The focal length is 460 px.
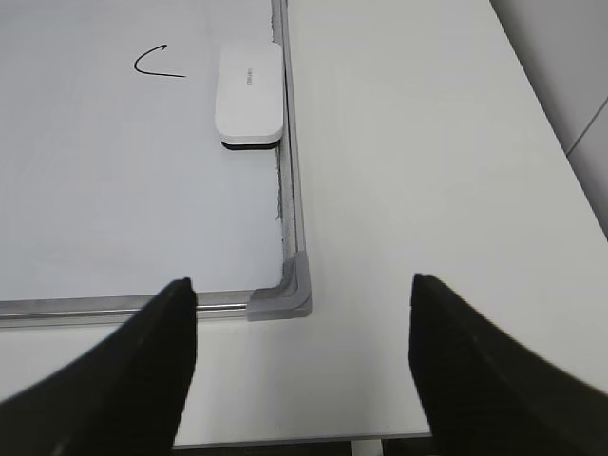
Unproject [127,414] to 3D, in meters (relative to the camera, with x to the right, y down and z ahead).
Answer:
(-0.028, 0.032, 0.074)

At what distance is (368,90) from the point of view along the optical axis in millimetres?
471

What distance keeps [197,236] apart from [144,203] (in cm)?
5.5

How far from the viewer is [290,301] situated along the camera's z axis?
323 millimetres

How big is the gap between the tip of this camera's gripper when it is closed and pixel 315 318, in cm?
21.8

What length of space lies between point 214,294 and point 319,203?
118 mm

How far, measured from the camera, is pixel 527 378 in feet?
0.249

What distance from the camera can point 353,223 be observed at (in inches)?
14.94

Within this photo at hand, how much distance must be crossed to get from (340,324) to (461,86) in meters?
0.287

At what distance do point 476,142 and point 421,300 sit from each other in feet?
1.182

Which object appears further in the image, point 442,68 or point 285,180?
point 442,68

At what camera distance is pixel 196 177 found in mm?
396

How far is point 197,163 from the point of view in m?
0.405

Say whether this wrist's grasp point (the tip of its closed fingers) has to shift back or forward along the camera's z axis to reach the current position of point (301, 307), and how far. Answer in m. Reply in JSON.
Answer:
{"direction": "forward", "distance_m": 0.203}

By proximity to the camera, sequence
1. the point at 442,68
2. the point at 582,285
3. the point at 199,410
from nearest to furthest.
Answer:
the point at 199,410 < the point at 582,285 < the point at 442,68

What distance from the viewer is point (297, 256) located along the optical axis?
13.59 inches

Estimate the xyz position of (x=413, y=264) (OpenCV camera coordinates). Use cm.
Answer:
(8.3, 4.2, 36.0)

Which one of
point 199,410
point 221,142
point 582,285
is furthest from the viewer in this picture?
point 221,142

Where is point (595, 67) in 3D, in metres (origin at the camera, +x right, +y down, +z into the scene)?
(0.253, -0.125, 0.411)

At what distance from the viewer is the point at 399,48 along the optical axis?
0.511m

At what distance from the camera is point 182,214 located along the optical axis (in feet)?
1.228

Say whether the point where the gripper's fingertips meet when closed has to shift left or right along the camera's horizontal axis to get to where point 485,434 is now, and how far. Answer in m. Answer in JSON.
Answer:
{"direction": "right", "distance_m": 0.031}

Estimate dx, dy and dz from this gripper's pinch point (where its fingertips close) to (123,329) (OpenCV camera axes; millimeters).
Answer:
(-34, -2, -30)

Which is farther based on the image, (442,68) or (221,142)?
(442,68)

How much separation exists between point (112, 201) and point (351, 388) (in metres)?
0.236

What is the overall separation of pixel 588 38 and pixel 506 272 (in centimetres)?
23.2

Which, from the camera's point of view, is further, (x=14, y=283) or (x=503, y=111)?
(x=503, y=111)
